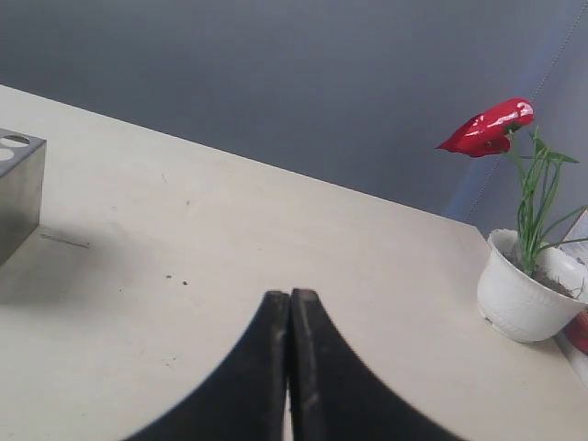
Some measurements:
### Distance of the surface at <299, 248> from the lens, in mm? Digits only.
520

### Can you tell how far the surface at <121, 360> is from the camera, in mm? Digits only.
326

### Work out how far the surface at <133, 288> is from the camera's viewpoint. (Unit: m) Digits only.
0.389

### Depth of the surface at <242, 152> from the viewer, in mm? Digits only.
984

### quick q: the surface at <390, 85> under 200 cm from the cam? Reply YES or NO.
YES

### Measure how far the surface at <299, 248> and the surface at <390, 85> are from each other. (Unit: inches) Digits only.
20.1

